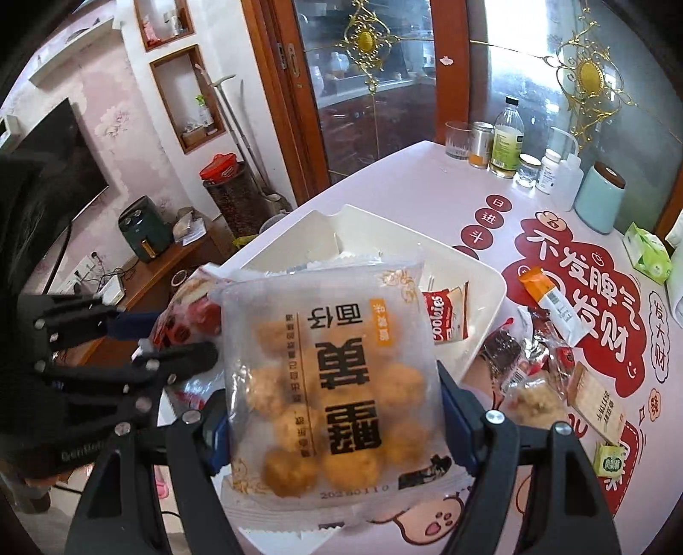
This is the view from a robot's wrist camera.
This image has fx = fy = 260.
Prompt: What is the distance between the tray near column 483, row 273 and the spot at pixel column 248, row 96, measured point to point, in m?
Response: about 1.375 metres

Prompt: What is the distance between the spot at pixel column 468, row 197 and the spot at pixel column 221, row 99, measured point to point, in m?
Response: about 1.196 metres

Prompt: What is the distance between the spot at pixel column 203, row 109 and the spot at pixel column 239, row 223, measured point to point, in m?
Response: about 0.742 metres

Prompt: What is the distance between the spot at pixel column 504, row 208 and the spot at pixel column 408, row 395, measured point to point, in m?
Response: about 0.487 metres

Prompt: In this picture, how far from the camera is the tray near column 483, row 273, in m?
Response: about 0.237 metres

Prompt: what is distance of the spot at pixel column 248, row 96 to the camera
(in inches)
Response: about 38.6 inches

